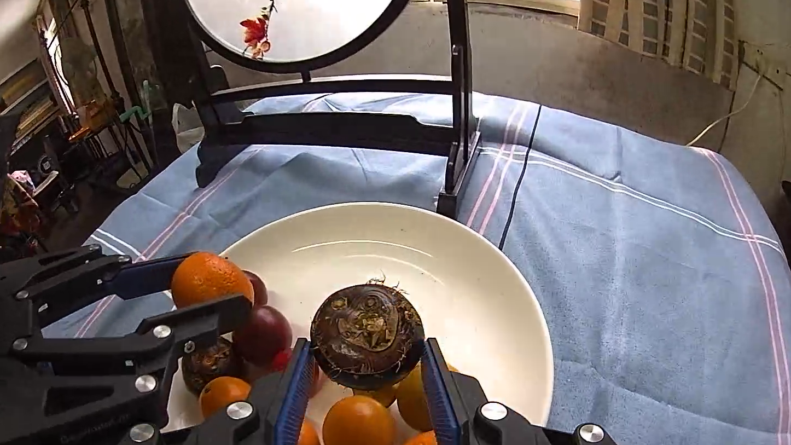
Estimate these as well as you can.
Suppose the robot spins its wrist half a turn around the camera's viewing axis. Would the biggest orange near (x=206, y=276) then appear right or left of the dark wrinkled fruit near (x=367, y=333)? right
Scanning the photo from right to left, which object comes up first: the dark wrinkled fruit near (x=367, y=333) or the biggest orange near (x=206, y=276)? the dark wrinkled fruit
